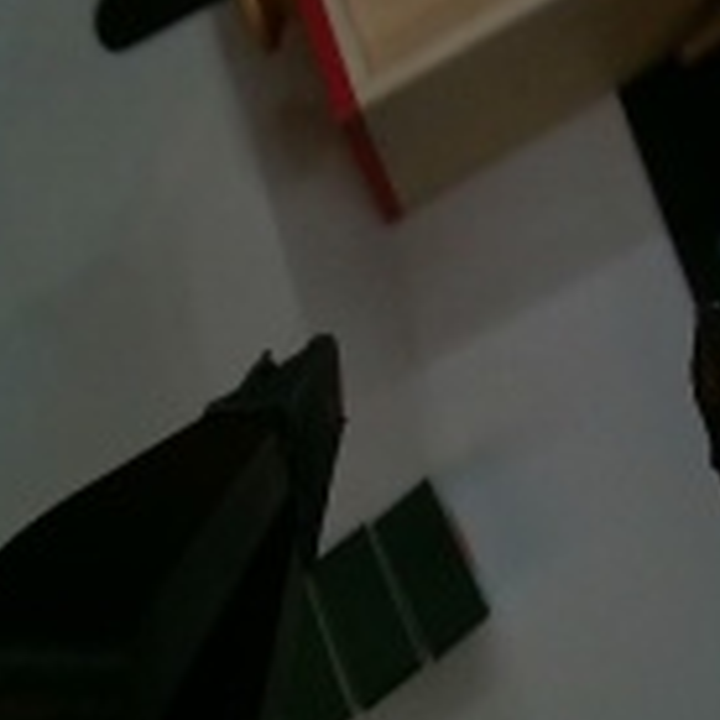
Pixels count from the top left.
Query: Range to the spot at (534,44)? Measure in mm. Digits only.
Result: 228
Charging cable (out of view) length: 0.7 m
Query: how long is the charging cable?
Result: 0.7 m
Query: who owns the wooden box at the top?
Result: Can't tell who owns it from the photo.
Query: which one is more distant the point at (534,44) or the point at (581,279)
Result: point at (581,279)
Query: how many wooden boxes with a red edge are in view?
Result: one
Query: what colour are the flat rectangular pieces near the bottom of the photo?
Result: dark green
